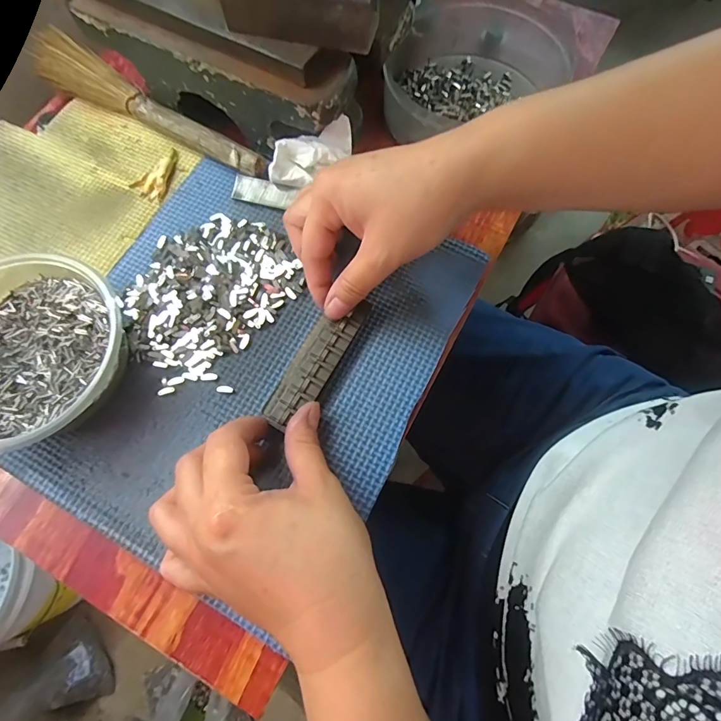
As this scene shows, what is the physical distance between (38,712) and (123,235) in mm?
854

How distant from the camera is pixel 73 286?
0.838ft

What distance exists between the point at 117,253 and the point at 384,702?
31.4 cm

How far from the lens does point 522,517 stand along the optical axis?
0.962 feet

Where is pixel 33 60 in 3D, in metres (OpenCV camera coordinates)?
(-0.272, -0.250, 0.353)

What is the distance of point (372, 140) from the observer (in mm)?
349

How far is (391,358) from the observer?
0.27 meters

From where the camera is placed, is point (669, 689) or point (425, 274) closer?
point (669, 689)

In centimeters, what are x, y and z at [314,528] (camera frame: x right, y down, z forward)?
(-2.0, 7.5, 18.9)

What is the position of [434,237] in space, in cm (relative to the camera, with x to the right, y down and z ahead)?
(3.9, -6.5, 22.3)

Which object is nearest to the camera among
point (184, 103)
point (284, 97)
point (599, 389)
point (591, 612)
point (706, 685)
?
point (706, 685)

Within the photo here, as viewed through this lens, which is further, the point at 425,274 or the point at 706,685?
the point at 425,274

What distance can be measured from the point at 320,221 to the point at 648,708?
0.25m

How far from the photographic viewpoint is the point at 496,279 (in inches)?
32.33

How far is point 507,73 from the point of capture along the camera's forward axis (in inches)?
14.28

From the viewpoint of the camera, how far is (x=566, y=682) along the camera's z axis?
0.697 feet

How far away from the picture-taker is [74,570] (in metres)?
0.24

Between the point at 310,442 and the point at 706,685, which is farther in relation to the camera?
the point at 310,442

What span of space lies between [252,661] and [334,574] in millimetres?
97

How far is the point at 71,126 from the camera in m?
0.34

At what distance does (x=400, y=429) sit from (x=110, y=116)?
345 mm

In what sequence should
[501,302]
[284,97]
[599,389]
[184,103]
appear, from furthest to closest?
[501,302] > [599,389] > [184,103] > [284,97]

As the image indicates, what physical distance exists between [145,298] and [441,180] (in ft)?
0.66
